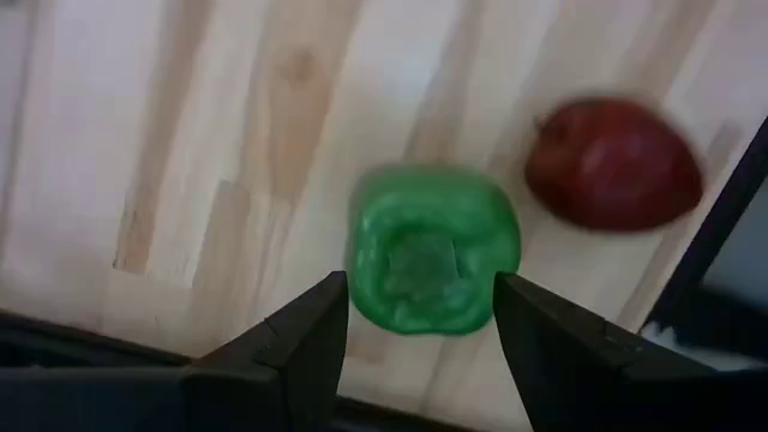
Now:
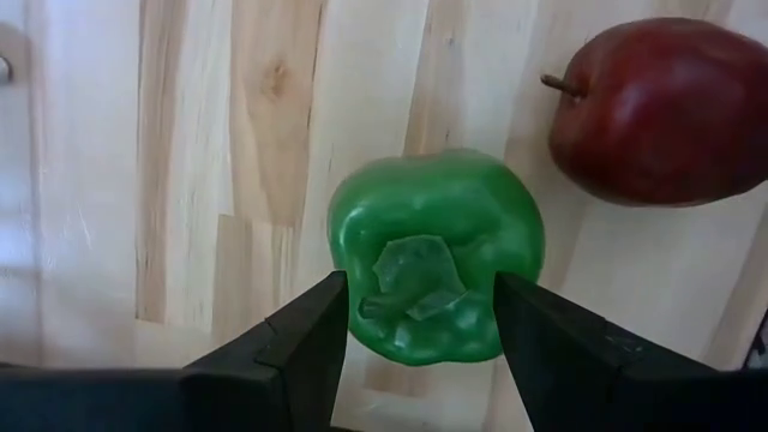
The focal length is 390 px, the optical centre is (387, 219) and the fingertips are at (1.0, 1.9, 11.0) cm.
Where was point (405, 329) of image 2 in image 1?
[404, 306]
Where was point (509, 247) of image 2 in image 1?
[497, 249]
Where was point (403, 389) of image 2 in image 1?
[365, 354]
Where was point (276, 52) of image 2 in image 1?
[306, 41]
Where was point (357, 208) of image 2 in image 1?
[381, 203]
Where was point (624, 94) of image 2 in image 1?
[592, 153]
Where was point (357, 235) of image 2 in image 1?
[379, 225]
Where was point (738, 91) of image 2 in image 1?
[668, 166]
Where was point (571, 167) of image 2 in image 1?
[539, 191]
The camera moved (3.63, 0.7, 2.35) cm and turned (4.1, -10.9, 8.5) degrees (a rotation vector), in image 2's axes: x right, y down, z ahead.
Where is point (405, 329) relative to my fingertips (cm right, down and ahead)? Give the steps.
Match in image 1: (404, 306)
Lens distortion: small
Corrected for the turn = (404, 306) rotated by (-4.1, 10.9, -8.5) degrees = (496, 330)
Shift in x = 496 - 405 = 91 px
Pixels from centre = 496 - 387 = 109 px
Depth = (focal length × move right - pixels from centre × move ahead) / shift = (390 × 3.63 - 109 × 2.35) / 91 = (1415.7 - 256.15) / 91 = 1159.55 / 91 = 12.7 cm
Right of the camera = (x - centre x) × depth / focal length = (405 - 387) × 12.7 / 390 = 0.6 cm
Down from the camera = (y - centre y) × depth / focal length = (329 - 219) × 12.7 / 390 = 3.6 cm
Offset = (right, down, depth) - fingertips = (0.6, 3.6, 12.7) - (1.0, 1.9, 11.0) = (-0.4, 1.7, 1.7) cm
Between the fingers? no
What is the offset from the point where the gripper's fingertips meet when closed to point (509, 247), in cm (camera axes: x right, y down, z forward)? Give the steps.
Match in image 1: (497, 249)
Lens distortion: small
Corrected for the turn = (497, 249) rotated by (-4.1, 10.9, -8.5) degrees = (589, 257)
Shift in x = 589 - 509 = 80 px
Pixels from centre = 589 - 387 = 202 px
Depth = (focal length × move right - pixels from centre × move ahead) / shift = (390 × 3.63 - 202 × 2.35) / 80 = (1415.7 - 474.7) / 80 = 941 / 80 = 11.8 cm
Right of the camera = (x - centre x) × depth / focal length = (509 - 387) × 11.8 / 390 = 3.7 cm
Down from the camera = (y - centre y) × depth / focal length = (247 - 219) × 11.8 / 390 = 0.8 cm
Offset = (right, down, depth) - fingertips = (3.7, 0.8, 11.8) - (1.0, 1.9, 11.0) = (2.7, -1.1, 0.8) cm
Between the fingers? maybe
